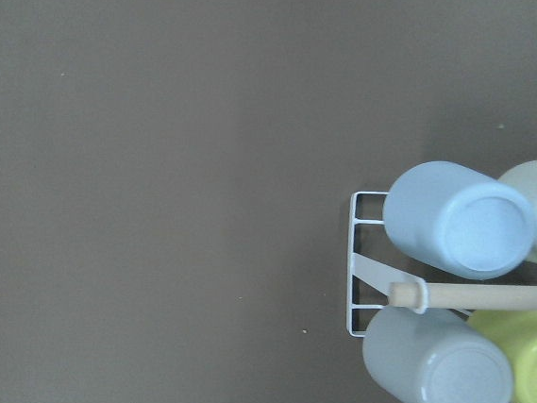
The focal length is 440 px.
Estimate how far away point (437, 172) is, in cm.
28.6
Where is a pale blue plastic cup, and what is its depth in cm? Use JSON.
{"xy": [457, 220], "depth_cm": 24.9}
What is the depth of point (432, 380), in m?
0.250
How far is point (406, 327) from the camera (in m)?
0.289
